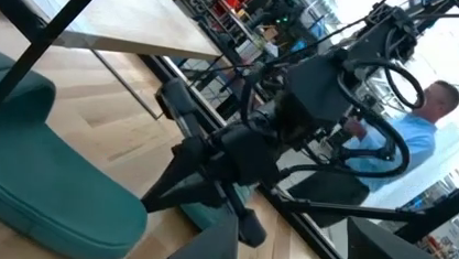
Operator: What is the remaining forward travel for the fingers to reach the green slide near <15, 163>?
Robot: 13.4 cm.
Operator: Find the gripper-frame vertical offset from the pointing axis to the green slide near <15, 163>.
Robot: Down: 2.3 cm.
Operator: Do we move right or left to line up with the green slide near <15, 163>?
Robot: Left.
